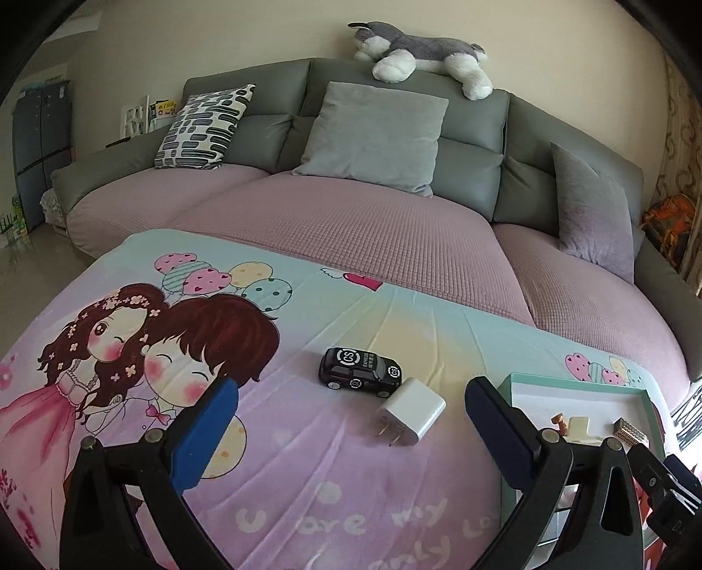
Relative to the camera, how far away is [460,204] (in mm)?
769

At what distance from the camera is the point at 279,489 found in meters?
0.154

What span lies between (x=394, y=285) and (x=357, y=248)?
0.098m

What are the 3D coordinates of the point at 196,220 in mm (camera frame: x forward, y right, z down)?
(473, -316, -168)

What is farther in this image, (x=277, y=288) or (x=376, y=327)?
(x=277, y=288)

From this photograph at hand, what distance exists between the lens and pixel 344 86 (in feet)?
2.253

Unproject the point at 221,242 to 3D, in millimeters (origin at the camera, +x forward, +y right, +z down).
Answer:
(394, -208, -97)

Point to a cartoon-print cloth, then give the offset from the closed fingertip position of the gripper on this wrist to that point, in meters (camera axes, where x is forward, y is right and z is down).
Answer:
[307, 474], offset (0.036, -0.030, 0.091)

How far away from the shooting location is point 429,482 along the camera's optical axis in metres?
0.167

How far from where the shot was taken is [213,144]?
76.5cm

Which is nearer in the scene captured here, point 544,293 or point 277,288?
point 277,288

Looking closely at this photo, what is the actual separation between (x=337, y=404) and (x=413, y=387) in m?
0.065

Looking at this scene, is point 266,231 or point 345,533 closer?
point 345,533

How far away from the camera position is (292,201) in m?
0.555

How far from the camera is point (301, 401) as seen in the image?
210mm

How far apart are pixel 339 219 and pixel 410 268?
184 millimetres

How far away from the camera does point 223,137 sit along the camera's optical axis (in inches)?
30.64

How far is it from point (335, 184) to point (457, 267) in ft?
1.315
